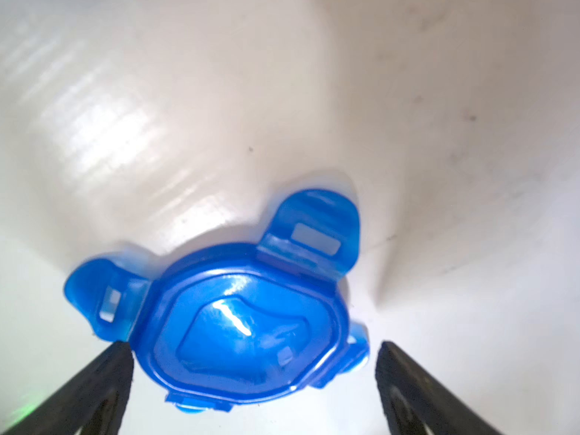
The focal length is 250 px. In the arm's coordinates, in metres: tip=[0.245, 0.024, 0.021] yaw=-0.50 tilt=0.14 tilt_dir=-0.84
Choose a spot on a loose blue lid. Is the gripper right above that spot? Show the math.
Loose blue lid: at (241, 330)
Going straight down, the gripper lands at: (252, 343)
Offset right in the image: about -0.004 m
Offset up in the image: about 0.007 m
Image right, in the arm's axes = (cos(yaw), sin(yaw)) = (cos(-0.50), sin(-0.50)) = (0.878, -0.479)
Image up, in the arm's axes = (-sin(yaw), cos(yaw)) = (0.479, 0.878)
Move = offset right * image right + offset up * image up = -0.004 * (0.878, -0.479) + 0.007 * (0.479, 0.878) = (0.000, 0.008) m
Goal = tip + move = (0.245, 0.024) + (0.000, 0.008) = (0.245, 0.032) m
Distance to move = sqrt(0.000^2 + 0.008^2) = 0.008 m
Lined up (within 0.02 m)? 0.008 < 0.02, so yes
